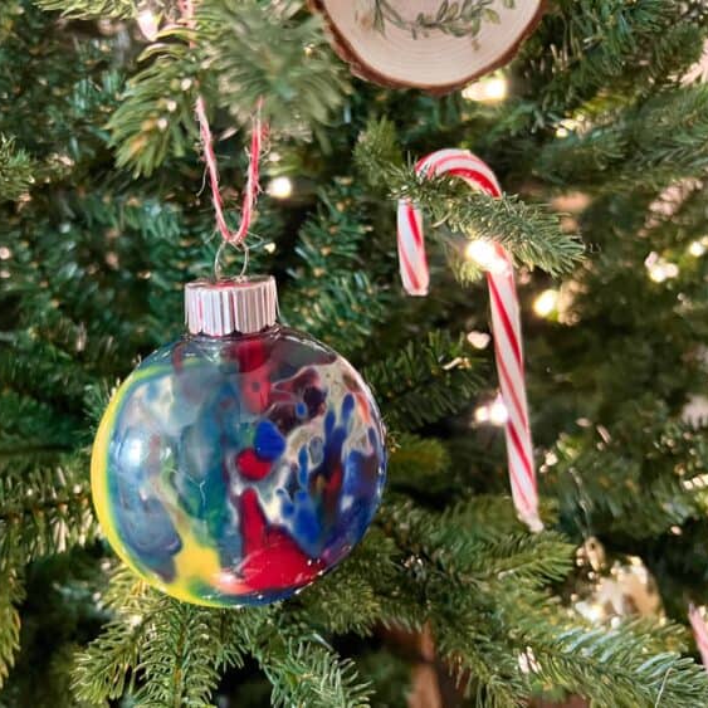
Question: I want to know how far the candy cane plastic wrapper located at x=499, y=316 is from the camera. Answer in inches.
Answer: 15.4 in

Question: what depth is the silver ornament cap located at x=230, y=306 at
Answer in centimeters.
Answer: 31.7 cm

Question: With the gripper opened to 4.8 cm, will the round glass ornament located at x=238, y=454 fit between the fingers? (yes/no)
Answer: No

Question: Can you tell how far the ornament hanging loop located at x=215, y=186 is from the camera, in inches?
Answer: 12.1 in

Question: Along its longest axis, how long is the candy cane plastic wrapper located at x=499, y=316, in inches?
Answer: 5.0 in

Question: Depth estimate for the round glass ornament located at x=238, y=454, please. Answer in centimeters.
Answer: 30.2 cm

